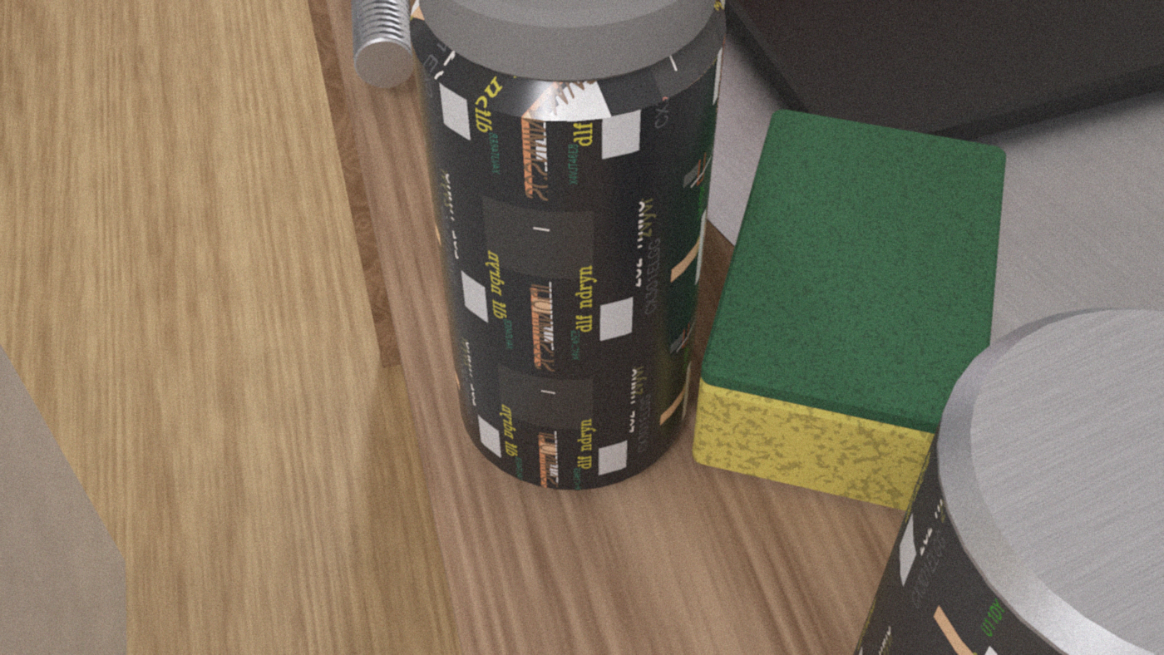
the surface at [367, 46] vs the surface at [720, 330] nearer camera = surface at [720, 330]
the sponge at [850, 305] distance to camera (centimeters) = 30.0
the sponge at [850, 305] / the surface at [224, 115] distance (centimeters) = 125.3
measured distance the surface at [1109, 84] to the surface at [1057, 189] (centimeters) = 4.7
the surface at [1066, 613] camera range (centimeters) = 17.1
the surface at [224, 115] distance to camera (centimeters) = 142.9
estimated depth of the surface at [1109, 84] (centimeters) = 40.2
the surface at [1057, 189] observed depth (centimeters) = 38.5
